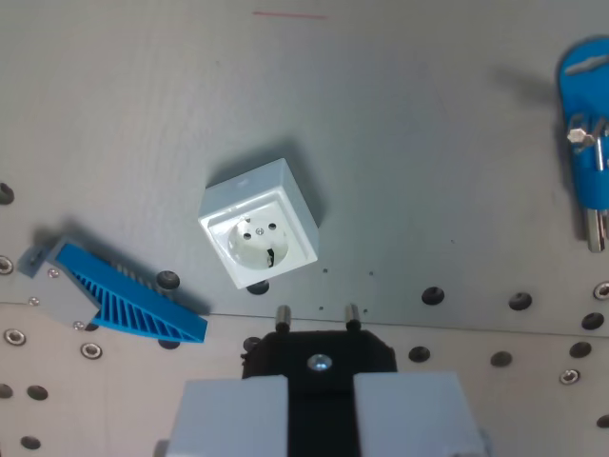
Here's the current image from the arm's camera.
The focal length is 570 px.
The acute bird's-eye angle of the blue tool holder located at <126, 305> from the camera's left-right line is 38°.
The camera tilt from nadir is 29°.
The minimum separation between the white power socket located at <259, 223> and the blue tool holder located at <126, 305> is 6.7 centimeters.
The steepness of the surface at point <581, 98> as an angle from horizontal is 11°.
